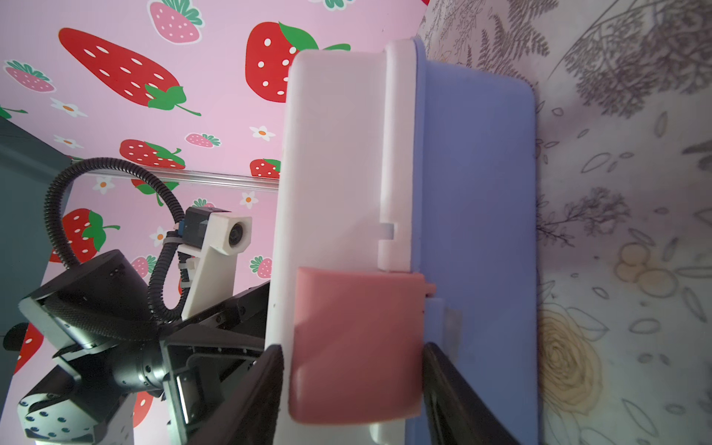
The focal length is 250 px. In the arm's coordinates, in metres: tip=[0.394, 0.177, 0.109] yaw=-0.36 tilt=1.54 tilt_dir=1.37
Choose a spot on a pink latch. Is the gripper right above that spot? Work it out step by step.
Pink latch: at (355, 347)
Going straight down, the gripper lands at: (350, 359)
Offset right in the picture ≈ 0.009 m
Offset up in the picture ≈ 0.000 m
Picture right, in the arm's axes = (cos(yaw), sin(yaw)) = (cos(-0.36), sin(-0.36)) = (0.936, -0.352)
Picture up, in the arm's axes = (-sin(yaw), cos(yaw)) = (0.352, 0.936)
Move = offset right · picture right + offset up · picture up = 0.009 · (0.936, -0.352) + 0.000 · (0.352, 0.936) = (0.008, -0.003) m
Target = tip + move = (0.394, 0.177) + (0.008, -0.003) = (0.402, 0.174) m
Distance to move = √(0.008² + (-0.003)²) = 0.009 m
Lined up (within 0.02 m)? 0.009 < 0.02, so yes
